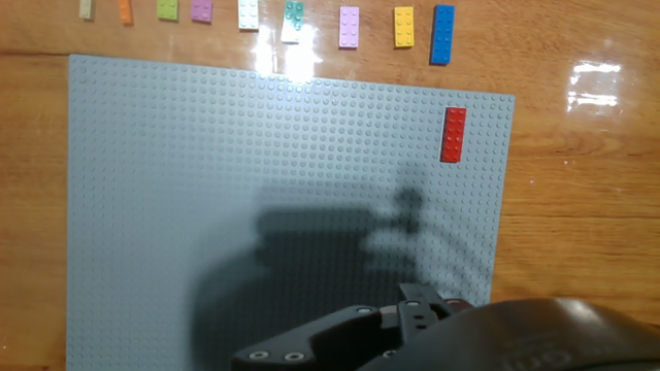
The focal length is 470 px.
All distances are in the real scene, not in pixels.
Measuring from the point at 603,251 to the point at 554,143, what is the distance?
121 millimetres

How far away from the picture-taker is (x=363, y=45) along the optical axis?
408 millimetres

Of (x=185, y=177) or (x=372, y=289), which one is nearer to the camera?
(x=185, y=177)

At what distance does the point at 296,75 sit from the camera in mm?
404

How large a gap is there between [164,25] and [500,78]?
296 millimetres

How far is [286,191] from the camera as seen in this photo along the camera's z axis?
41.3 centimetres

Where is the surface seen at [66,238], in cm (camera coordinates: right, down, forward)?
(-23.0, 4.4, 40.0)

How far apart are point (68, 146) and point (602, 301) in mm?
515

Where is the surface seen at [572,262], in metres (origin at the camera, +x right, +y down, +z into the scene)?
(0.230, 0.073, 0.456)

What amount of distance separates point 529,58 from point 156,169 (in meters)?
0.346

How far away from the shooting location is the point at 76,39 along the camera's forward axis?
0.382m

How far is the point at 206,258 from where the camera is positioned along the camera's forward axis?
1.354 ft

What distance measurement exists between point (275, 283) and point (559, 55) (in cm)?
33.2

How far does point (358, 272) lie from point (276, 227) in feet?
0.282

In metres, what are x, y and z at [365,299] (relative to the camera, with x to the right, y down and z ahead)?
(0.027, 0.104, 0.433)

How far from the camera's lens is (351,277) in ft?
1.408

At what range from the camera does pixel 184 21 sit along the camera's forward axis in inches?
15.30

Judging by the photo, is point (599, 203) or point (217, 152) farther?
point (599, 203)

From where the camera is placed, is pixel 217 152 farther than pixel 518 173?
No

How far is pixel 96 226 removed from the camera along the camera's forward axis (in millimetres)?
400

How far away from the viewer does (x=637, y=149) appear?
44.9 cm
